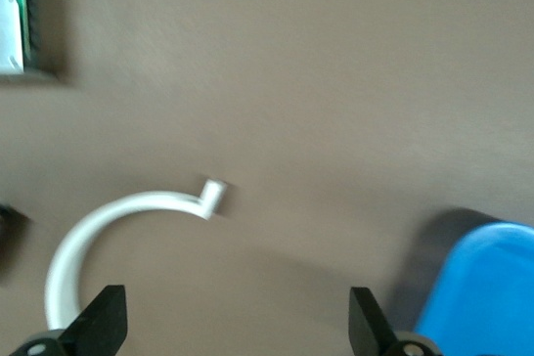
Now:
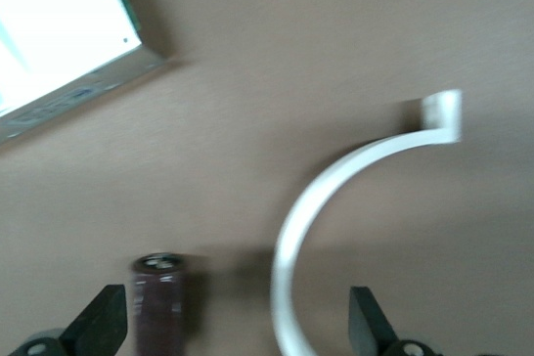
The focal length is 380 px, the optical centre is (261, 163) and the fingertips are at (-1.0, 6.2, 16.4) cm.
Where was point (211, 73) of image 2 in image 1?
[83, 99]
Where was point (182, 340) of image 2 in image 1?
out of view
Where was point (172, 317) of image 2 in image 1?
out of view
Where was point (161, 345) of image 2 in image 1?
out of view
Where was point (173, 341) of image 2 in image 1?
out of view
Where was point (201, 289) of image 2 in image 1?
[19, 239]
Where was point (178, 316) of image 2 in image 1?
out of view
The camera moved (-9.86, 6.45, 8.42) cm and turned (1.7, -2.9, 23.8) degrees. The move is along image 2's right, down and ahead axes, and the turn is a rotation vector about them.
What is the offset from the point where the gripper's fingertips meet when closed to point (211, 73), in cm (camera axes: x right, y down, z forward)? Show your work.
In image 1: (83, 99)
Lens distortion: small
Without the rotation = (83, 99) rotated by (-1.7, 2.9, -23.8) degrees = (98, 183)
Parallax in x = 98 - 211 = -113 px
Pixels from centre = 98 - 261 = -163 px
Depth = (focal length × move right - pixels from centre × move ahead) / parallax = (380 × (-9.86) - (-163) × 8.42) / (-113) = (-3746.8 - (-1372.46)) / (-113) = -2374.34 / (-113) = 21.0 cm
Right of the camera = (x - centre x) × depth / focal length = (211 - 261) × 21.0 / 380 = -2.8 cm
Down from the camera = (y - centre y) × depth / focal length = (73 - 163) × 21.0 / 380 = -5.0 cm
Offset = (right, down, depth) - fingertips = (-2.8, -5.0, 21.0) - (-1.0, 6.2, 16.4) = (-1.8, -11.2, 4.6) cm
Would closing now pinch that exact spot? no
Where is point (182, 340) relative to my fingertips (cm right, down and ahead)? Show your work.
In image 1: out of view, so can't triangulate
Estimated depth ≈ 20.4 cm
Right of the camera = (x - centre x) × depth / focal length = (182 - 261) × 20.4 / 380 = -4.2 cm
Down from the camera = (y - centre y) × depth / focal length = (340 - 163) × 20.4 / 380 = 9.5 cm
Offset = (right, down, depth) - fingertips = (-4.2, 9.5, 20.4) - (-1.0, 6.2, 16.4) = (-3.2, 3.3, 4.0) cm
Would closing now pinch that exact spot? no
